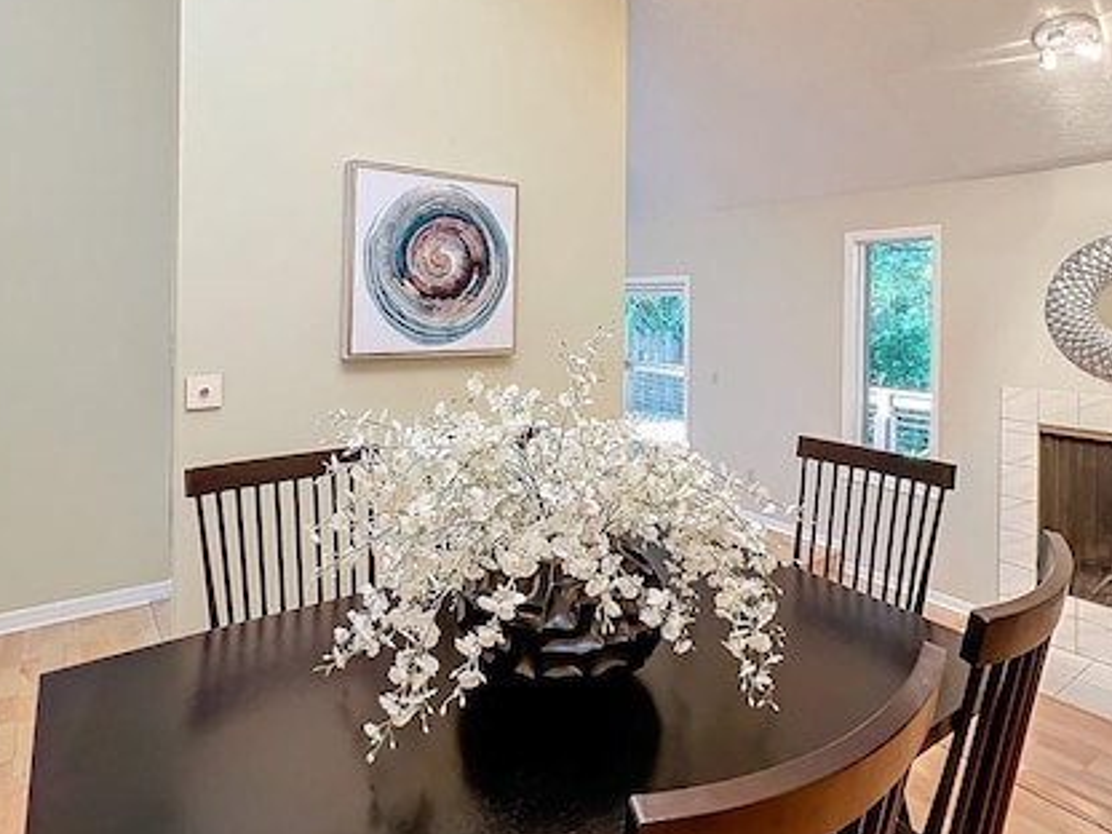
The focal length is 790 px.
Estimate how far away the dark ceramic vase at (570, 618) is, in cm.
126.2
